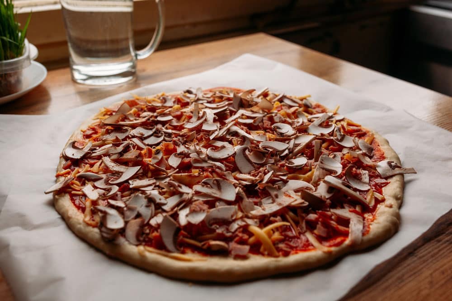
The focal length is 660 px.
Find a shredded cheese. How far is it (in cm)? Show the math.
Location: (264, 240)
Endpoints: (251, 225), (277, 257)
Span in pixels = sqrt((277 - 251)^2 + (257 - 225)^2) = 41 px
Actual span ≈ 3.3 cm
Distance from the camera = focal length * actual span / span in pixels = 660 * 3.3 / 41 = 53.1 cm
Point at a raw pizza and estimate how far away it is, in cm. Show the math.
Location: (227, 185)
Endpoints: (56, 179), (401, 187)
Span in pixels = sqrt((401 - 56)^2 + (187 - 179)^2) = 345 px
Actual span ≈ 31.4 cm
Distance from the camera = focal length * actual span / span in pixels = 660 * 31.4 / 345 = 60.1 cm
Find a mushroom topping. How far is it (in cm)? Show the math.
Location: (344, 188)
Endpoints: (325, 177), (367, 203)
Span in pixels = sqrt((367 - 325)^2 + (203 - 177)^2) = 49 px
Actual span ≈ 4.4 cm
Distance from the camera = focal length * actual span / span in pixels = 660 * 4.4 / 49 = 59.3 cm
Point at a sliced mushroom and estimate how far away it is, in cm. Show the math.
Location: (392, 169)
Endpoints: (375, 166), (416, 172)
Span in pixels = sqrt((416 - 375)^2 + (172 - 166)^2) = 41 px
Actual span ≈ 4.0 cm
Distance from the camera = focal length * actual span / span in pixels = 660 * 4.0 / 41 = 64.4 cm
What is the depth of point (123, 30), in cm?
81.2
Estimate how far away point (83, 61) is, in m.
0.82
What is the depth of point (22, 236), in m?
0.56
